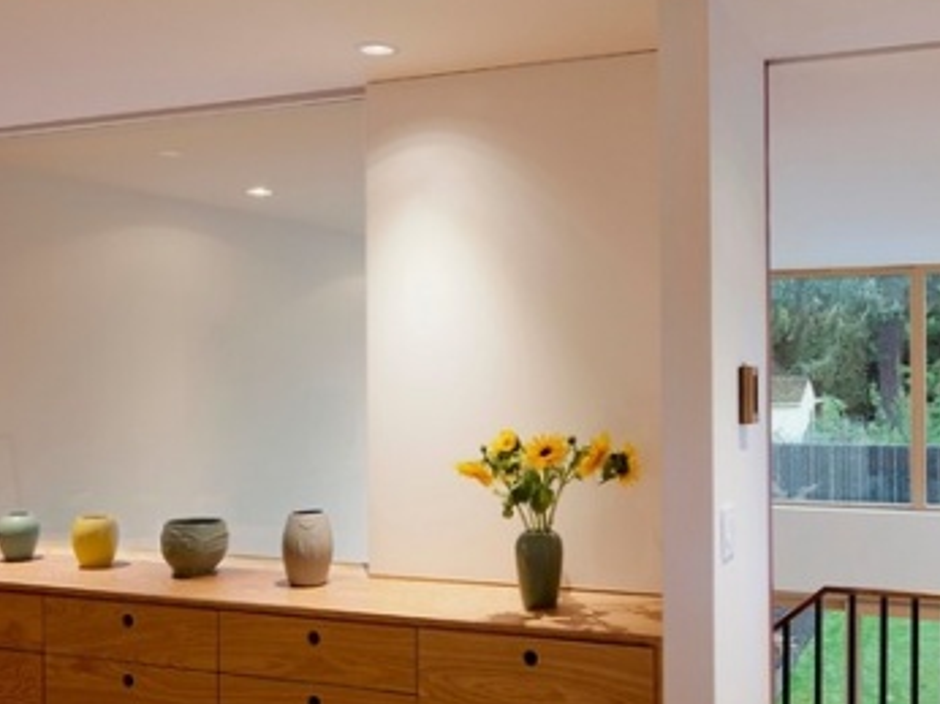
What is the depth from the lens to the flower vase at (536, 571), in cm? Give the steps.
Edges: (539, 529), (539, 613)
Physical size across the view ≈ 20.7 cm
Size in pixels = 613 − 529 = 84 px
Focal length ≈ 1180 px
Depth = focal length × physical size ÷ size in pixels = 1180 × 20.7 ÷ 84 = 290.8 cm
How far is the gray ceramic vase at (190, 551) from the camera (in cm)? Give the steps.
Edges: (159, 546), (229, 546)
Physical size across the view ≈ 20.1 cm
Size in pixels = 229 − 159 = 70 px
Depth = focal length × physical size ÷ size in pixels = 1180 × 20.1 ÷ 70 = 338.8 cm
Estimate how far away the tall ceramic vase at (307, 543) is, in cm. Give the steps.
Edges: (307, 508), (307, 588)
Physical size across the view ≈ 22.0 cm
Size in pixels = 588 − 508 = 80 px
Depth = focal length × physical size ÷ size in pixels = 1180 × 22.0 ÷ 80 = 324.5 cm
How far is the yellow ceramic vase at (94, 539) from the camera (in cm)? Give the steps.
Edges: (94, 514), (94, 569)
Physical size across the view ≈ 16.7 cm
Size in pixels = 569 − 514 = 55 px
Depth = focal length × physical size ÷ size in pixels = 1180 × 16.7 ÷ 55 = 358.3 cm
